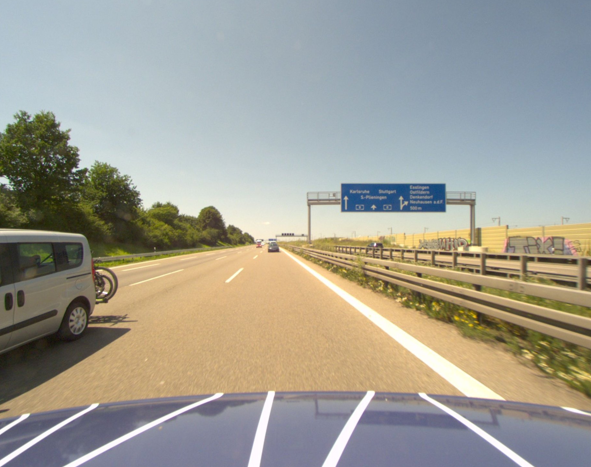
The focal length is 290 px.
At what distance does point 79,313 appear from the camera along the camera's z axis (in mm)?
4663

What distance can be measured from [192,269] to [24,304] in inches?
630

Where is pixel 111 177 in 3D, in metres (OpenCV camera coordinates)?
(-23.64, -7.13, 36.08)

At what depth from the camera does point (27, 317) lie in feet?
11.7

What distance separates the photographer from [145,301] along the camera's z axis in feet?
27.7

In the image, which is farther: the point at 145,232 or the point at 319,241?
the point at 145,232

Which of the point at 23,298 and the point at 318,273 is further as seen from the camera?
the point at 318,273

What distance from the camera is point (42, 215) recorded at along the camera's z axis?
2292 centimetres

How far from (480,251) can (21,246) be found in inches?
1617

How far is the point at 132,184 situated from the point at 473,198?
1832 inches

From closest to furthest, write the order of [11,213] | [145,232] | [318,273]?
[318,273], [11,213], [145,232]

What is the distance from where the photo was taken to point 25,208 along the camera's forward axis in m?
22.3

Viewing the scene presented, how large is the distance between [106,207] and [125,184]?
146 inches

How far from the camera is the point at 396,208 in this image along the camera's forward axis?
41279 millimetres

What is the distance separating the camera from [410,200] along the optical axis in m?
41.5

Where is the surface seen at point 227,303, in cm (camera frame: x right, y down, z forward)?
(-191, 195, 789)

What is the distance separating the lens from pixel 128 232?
38.7 metres

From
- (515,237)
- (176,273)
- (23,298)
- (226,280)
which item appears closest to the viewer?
(23,298)

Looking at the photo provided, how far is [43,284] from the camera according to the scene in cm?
418

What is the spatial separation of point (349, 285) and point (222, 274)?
299 inches

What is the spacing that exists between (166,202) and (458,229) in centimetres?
6544

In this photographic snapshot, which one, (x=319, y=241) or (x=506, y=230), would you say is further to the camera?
(x=506, y=230)

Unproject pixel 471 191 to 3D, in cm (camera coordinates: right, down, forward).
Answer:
(2368, -563, 4250)
